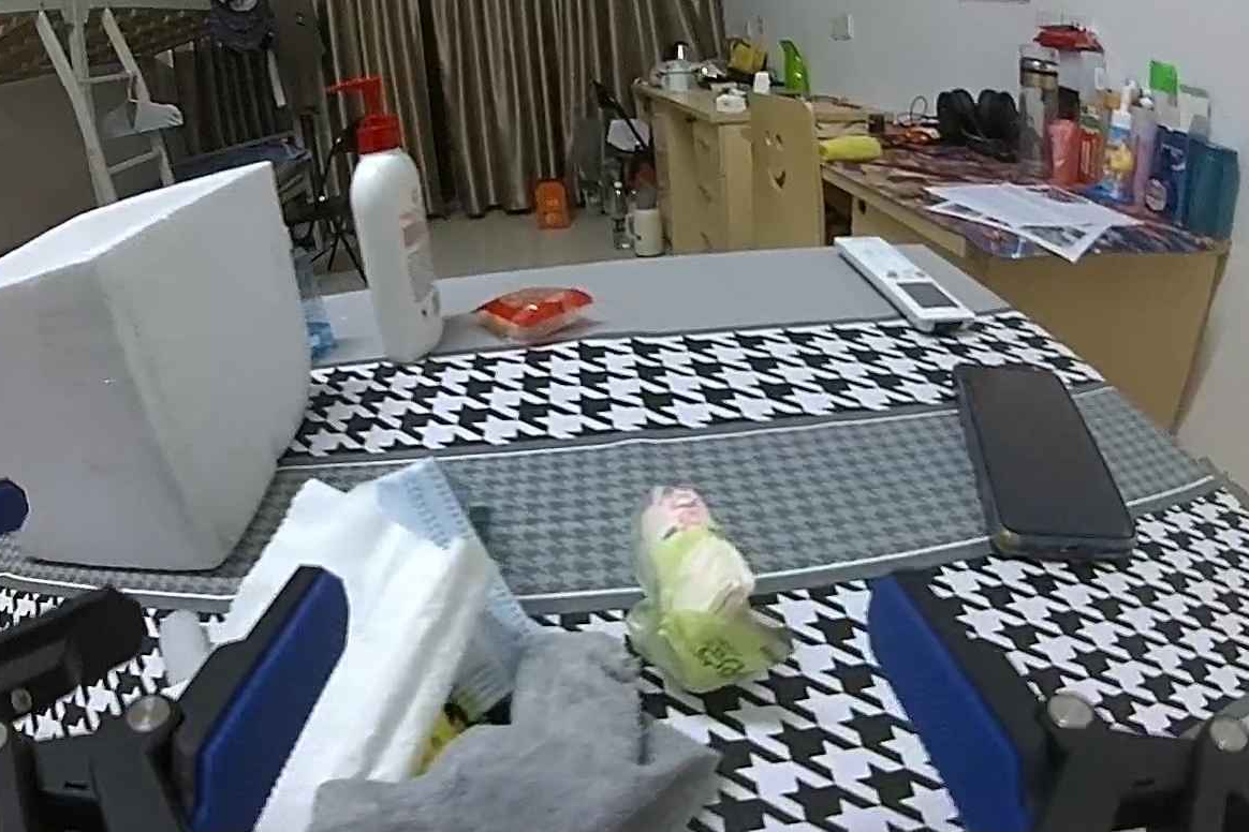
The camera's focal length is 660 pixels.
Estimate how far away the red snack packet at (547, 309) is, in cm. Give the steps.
Real size ≈ 8.2 cm
Edge pixels: (481, 320), (591, 303)
Size in pixels = sqrt((591 - 481)^2 + (320 - 303)^2) = 111 px
Distance = focal length * real size / size in pixels = 660 * 8.2 / 111 = 48.8 cm
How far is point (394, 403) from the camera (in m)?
0.404
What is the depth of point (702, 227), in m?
2.143
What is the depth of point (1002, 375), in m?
0.350
